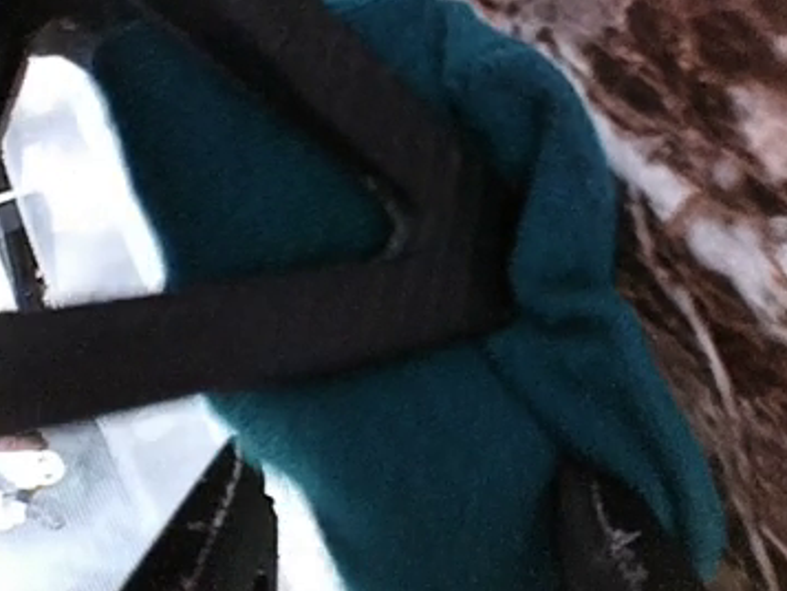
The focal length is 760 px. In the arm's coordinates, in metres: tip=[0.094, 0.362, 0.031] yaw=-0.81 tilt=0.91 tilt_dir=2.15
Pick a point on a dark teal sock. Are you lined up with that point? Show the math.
Dark teal sock: pixel (386, 424)
Going straight down, the gripper lands at: (417, 474)
Gap right in the picture ≈ 0.000 m
Gap up in the picture ≈ 0.010 m
Picture right, in the arm's axes = (cos(yaw), sin(yaw)) = (cos(-0.81), sin(-0.81)) = (0.689, -0.724)
Picture up, in the arm's axes = (-sin(yaw), cos(yaw)) = (0.724, 0.689)
Move = gap right × picture right + gap up × picture up = 0.000 × (0.689, -0.724) + 0.010 × (0.724, 0.689) = (0.007, 0.007) m
New position = tip + move = (0.094, 0.362) + (0.007, 0.007) = (0.101, 0.369) m
Distance to move = √(0.007² + 0.007²) = 0.010 m
Lined up (within 0.02 m)? 0.010 < 0.02, so yes
